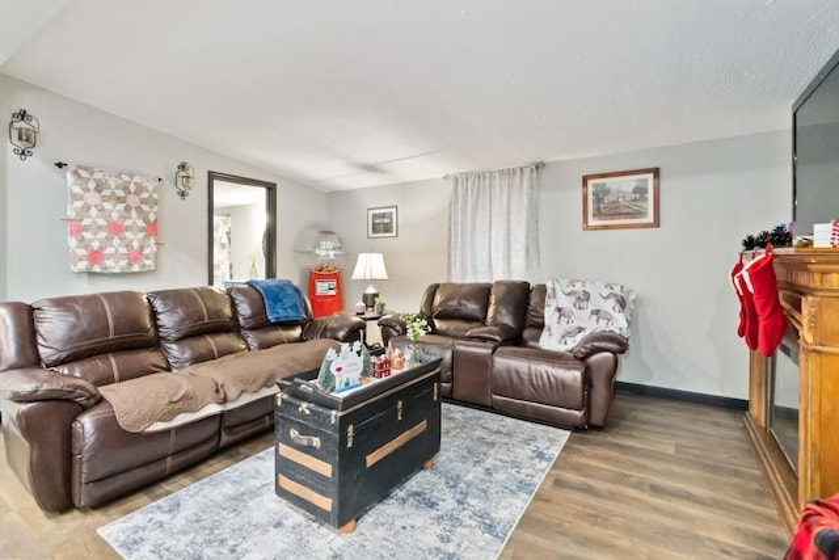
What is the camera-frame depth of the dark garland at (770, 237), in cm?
236.1
